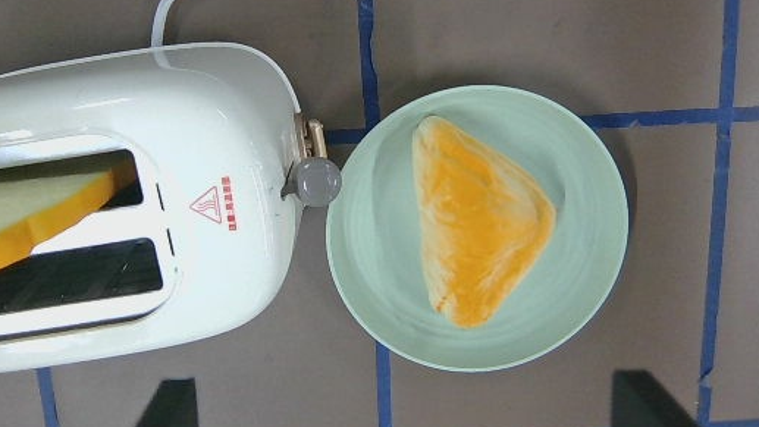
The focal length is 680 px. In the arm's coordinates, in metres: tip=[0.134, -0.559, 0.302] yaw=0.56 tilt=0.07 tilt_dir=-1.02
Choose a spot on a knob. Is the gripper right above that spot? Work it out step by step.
Knob: pixel (313, 179)
Spot straight below the gripper: (369, 161)
Offset right in the picture ≈ -0.030 m
Offset up in the picture ≈ 0.015 m (as if seen from straight overhead; perspective puts the point's pixel below the landing spot)
Picture right, in the arm's axes = (cos(yaw), sin(yaw)) = (cos(0.56), sin(0.56)) = (0.847, 0.531)
Picture up, in the arm's axes = (-sin(yaw), cos(yaw)) = (-0.531, 0.847)
Move = offset right × picture right + offset up × picture up = -0.030 × (0.847, 0.531) + 0.015 × (-0.531, 0.847) = (-0.033, -0.003) m
Target = tip + move = (0.134, -0.559) + (-0.033, -0.003) = (0.101, -0.562) m
Distance to move = √((-0.033)² + (-0.003)²) = 0.033 m
Lined up (within 0.02 m)? 0.033 ≥ 0.02, so no
